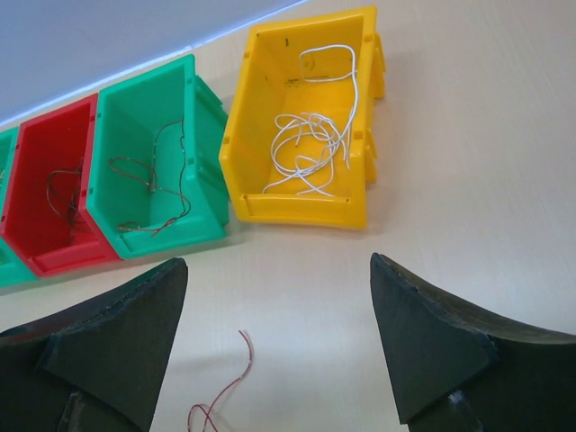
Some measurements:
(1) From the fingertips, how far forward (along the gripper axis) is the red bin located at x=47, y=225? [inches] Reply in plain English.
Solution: In the pointing direction, the distance still to close between the jaws and the red bin located at x=47, y=225 is 7.0 in.
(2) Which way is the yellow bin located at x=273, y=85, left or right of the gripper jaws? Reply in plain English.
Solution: The yellow bin located at x=273, y=85 lies to the gripper's left.
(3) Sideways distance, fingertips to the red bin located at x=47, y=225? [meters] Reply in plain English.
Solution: Compared with the fingertips, the red bin located at x=47, y=225 sits off to the side by 0.278 m left.
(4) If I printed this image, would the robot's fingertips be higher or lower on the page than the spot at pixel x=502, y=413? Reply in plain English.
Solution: The robot's fingertips are higher in the image.
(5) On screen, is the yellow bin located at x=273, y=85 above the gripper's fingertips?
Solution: Yes.
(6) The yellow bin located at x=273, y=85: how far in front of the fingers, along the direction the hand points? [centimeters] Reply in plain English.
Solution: In the pointing direction, the distance still to close between the jaws and the yellow bin located at x=273, y=85 is 25.5 cm.
